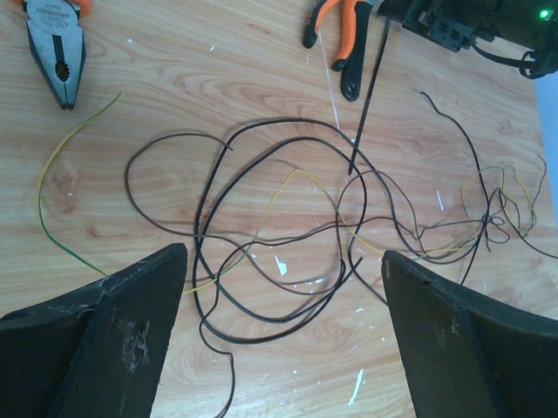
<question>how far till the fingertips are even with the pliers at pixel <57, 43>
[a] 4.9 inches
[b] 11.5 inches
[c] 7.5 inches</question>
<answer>[a] 4.9 inches</answer>
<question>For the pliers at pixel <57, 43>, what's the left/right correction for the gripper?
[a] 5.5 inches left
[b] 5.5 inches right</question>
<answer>[a] 5.5 inches left</answer>
